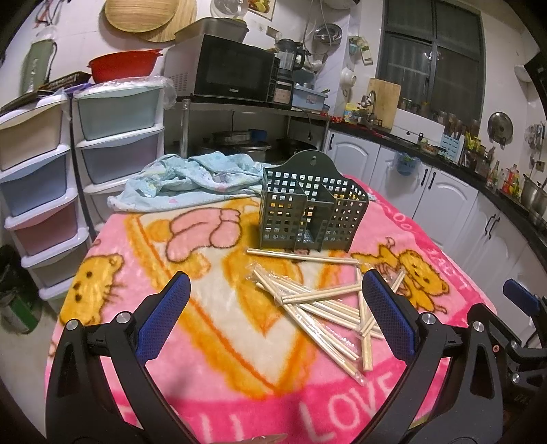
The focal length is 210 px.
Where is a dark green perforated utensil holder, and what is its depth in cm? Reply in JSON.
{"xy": [293, 218], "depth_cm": 33.3}
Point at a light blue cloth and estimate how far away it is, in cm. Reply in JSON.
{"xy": [173, 182], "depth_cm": 44.0}
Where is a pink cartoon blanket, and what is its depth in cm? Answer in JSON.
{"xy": [234, 367], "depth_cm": 17.6}
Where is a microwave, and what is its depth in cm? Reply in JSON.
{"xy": [208, 67], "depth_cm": 61.1}
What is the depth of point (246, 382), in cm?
16.4
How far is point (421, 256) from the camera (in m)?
0.40
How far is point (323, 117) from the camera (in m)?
1.34
